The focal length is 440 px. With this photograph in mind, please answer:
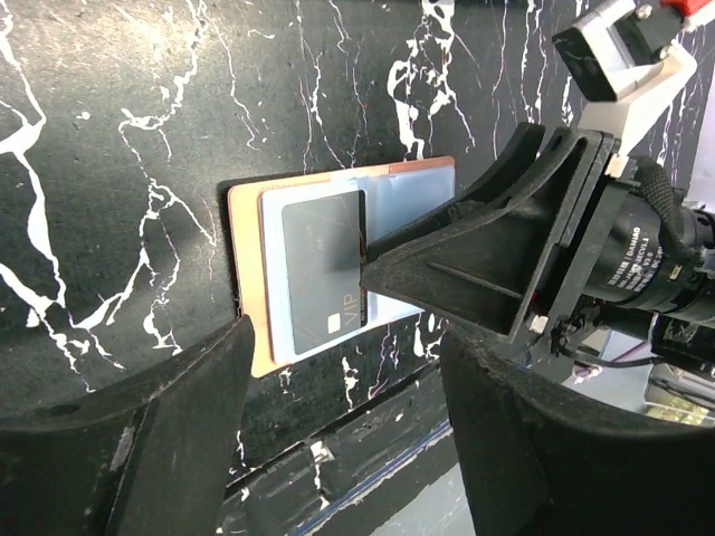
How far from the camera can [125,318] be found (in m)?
0.20

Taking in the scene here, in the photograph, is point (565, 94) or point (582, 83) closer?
point (582, 83)

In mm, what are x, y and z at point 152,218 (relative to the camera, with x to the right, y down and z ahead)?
(-86, -23, 190)

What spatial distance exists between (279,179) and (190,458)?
15.7cm

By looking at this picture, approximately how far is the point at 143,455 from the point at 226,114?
16.4 cm

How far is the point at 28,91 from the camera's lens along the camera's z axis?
15.4 cm

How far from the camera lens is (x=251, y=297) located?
0.732 ft

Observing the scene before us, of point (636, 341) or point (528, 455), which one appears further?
point (636, 341)

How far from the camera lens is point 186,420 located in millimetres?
88

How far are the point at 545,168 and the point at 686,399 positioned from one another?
74.1cm

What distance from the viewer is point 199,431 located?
95 millimetres

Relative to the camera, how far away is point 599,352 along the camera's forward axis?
537mm

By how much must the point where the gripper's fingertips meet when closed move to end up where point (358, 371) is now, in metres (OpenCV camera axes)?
(0.008, 0.048, 0.146)

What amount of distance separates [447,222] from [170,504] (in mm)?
203

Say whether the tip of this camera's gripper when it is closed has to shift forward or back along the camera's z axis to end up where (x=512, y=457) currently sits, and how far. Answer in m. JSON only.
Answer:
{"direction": "back", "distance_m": 0.070}

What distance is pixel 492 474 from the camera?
0.09 metres

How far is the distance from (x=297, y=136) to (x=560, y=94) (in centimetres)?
24.8

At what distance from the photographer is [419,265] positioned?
22.7 cm

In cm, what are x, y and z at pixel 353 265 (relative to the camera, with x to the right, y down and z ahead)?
(0.2, -0.3, 25.3)

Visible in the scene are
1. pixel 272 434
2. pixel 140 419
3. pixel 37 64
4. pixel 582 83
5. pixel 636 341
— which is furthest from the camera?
pixel 636 341

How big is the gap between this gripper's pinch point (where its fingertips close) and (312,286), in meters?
0.09

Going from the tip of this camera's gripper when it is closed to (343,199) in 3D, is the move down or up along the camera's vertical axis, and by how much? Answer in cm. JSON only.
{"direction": "up", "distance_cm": 5.8}

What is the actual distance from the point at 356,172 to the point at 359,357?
122 millimetres

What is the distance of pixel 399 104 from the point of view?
25.6cm

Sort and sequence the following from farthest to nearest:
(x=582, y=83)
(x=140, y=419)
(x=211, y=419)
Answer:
(x=582, y=83) > (x=211, y=419) > (x=140, y=419)

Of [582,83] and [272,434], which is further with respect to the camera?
[272,434]

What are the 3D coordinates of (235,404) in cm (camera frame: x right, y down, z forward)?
(-3.3, 3.8, 12.5)
